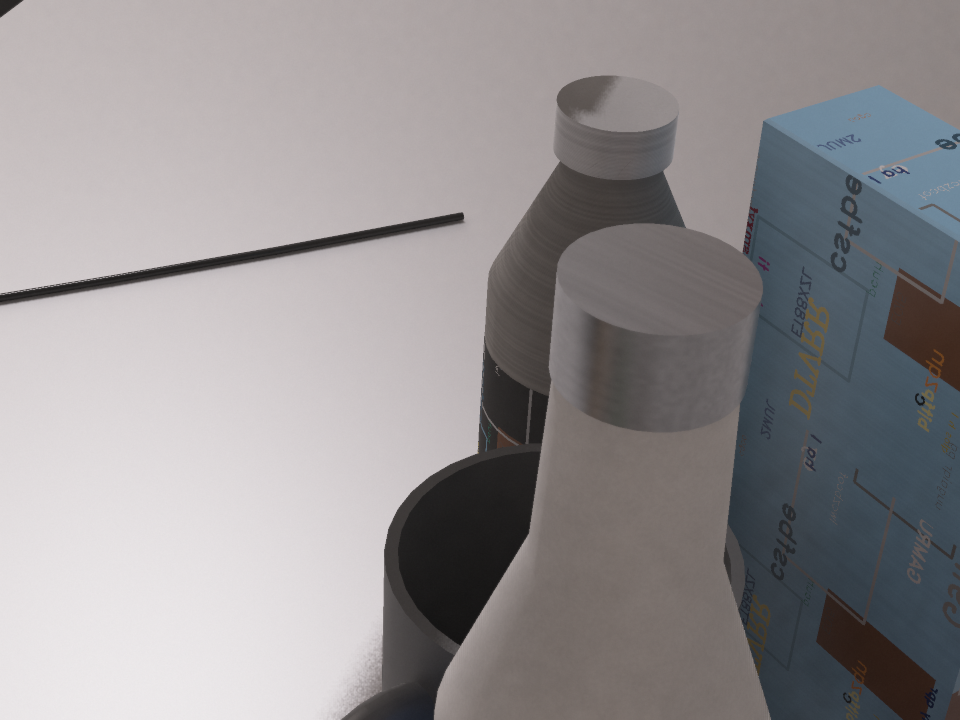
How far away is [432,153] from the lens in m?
0.75

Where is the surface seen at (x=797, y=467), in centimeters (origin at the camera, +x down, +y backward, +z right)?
(2.7, -42.5, 7.9)

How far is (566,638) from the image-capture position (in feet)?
0.89

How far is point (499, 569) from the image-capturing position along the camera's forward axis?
0.43 metres

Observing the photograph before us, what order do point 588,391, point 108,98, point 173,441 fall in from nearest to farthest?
1. point 588,391
2. point 173,441
3. point 108,98

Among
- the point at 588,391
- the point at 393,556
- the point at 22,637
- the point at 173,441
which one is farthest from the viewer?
the point at 173,441

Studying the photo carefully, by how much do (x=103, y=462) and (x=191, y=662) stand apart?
9.9 centimetres

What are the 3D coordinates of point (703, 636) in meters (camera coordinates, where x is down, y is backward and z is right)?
(0.044, -0.274, 0.036)

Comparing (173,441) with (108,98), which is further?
(108,98)

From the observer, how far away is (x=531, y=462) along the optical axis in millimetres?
413

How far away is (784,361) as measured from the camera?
1.368ft

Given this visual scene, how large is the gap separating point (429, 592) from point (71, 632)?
142 mm

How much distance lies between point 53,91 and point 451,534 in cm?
44.7

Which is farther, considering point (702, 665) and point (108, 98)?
point (108, 98)

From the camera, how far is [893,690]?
1.376 ft

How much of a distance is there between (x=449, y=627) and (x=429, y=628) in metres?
0.07

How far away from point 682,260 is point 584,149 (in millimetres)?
162

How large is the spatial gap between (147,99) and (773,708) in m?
0.45

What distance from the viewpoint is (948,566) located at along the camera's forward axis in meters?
0.39

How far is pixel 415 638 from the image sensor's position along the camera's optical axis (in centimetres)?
36.3

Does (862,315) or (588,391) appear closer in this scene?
(588,391)

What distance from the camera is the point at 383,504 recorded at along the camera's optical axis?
0.56 meters

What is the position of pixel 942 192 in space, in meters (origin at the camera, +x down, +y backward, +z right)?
(-0.036, -0.372, 0.100)
